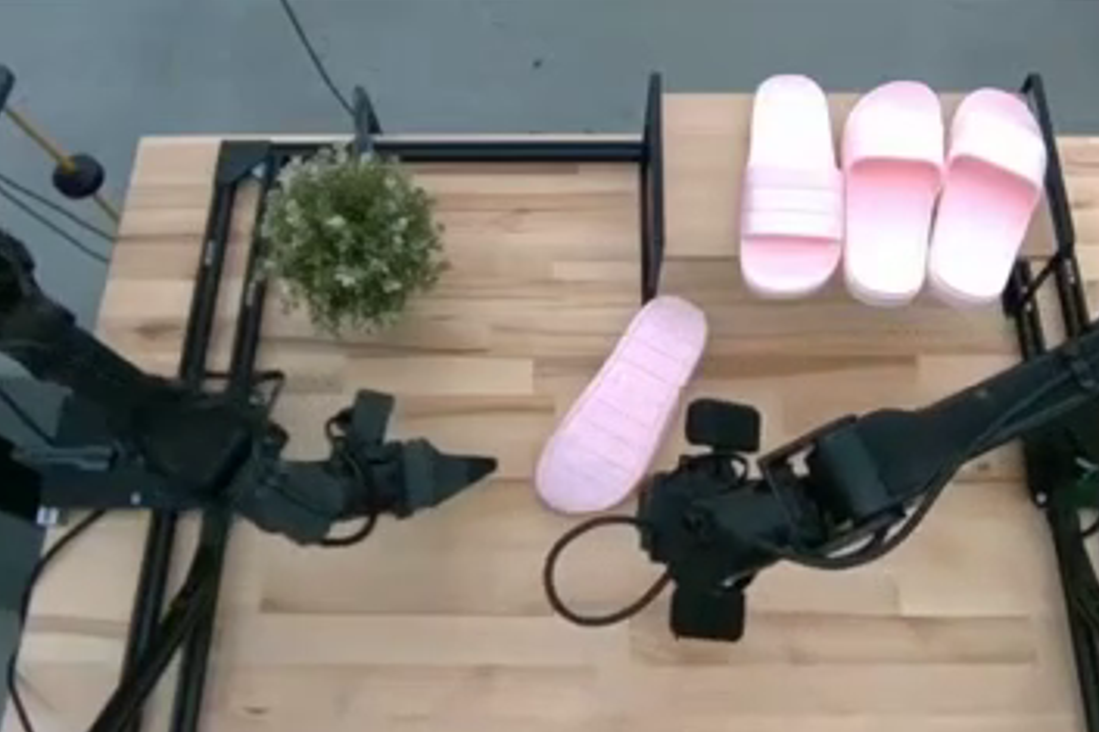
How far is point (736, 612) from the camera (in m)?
0.770
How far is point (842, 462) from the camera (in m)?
0.645
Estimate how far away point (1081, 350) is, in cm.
63.4
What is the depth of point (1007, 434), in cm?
63.1
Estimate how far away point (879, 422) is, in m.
0.650
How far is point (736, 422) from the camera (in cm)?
80.7
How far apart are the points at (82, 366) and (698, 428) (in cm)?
46.7
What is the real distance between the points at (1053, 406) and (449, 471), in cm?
50.5
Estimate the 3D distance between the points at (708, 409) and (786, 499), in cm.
14.7
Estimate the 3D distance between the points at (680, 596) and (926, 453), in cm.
23.3
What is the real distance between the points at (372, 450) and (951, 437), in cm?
48.8
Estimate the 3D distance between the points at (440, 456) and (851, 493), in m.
0.389
